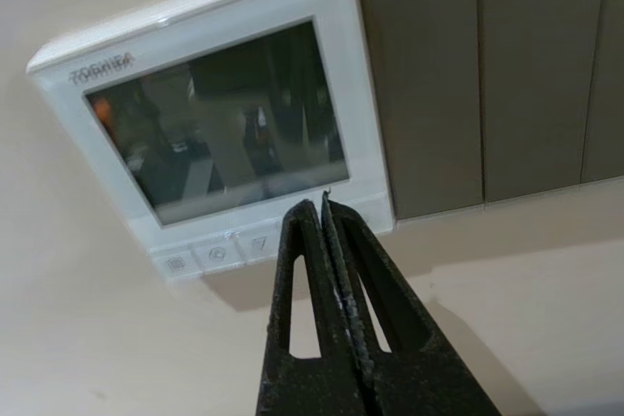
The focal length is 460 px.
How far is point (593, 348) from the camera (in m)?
0.223
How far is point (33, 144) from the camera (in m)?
0.149
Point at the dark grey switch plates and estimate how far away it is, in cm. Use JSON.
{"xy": [535, 88], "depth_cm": 12.0}
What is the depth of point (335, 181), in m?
0.139
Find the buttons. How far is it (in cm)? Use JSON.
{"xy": [217, 254], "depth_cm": 15.8}
